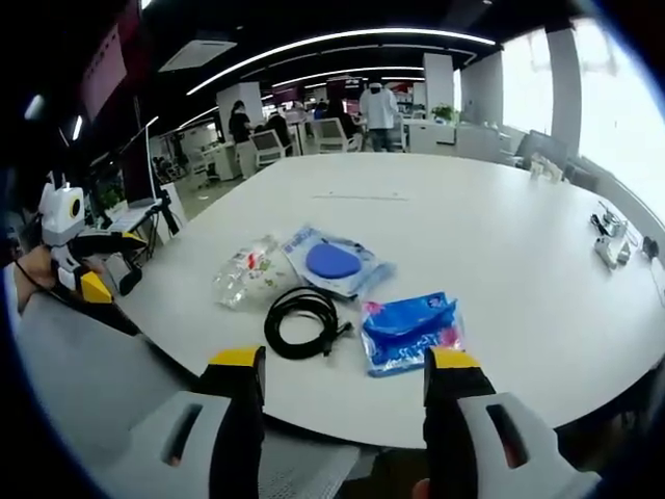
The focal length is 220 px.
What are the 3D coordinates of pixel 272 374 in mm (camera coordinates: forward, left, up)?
(242, 90, -156)

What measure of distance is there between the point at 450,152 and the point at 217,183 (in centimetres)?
429.7

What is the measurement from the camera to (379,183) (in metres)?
0.70

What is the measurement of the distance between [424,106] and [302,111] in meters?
3.15

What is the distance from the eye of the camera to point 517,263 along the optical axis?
340 millimetres

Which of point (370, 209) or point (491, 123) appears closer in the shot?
point (370, 209)

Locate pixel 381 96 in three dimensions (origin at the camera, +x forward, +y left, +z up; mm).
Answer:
(2159, -477, 1931)

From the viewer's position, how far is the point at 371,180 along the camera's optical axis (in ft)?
2.39

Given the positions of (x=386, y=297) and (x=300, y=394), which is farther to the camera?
(x=386, y=297)

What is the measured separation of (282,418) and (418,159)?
1.06m

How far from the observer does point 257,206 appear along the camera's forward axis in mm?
670

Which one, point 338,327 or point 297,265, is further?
point 297,265

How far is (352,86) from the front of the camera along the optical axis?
2.63m

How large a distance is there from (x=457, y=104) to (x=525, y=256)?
225.28 inches

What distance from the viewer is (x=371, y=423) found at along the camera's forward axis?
0.608 ft

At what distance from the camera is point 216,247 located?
1.642 feet

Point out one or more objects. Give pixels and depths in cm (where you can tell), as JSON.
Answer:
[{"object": "big white table", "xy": [499, 239], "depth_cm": 40.6}, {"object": "clear plastic bottle", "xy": [247, 271]}, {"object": "blue packet", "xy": [410, 330], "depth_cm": 25.4}, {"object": "coiled black cable", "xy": [301, 322]}]

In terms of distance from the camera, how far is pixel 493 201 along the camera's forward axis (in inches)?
21.79
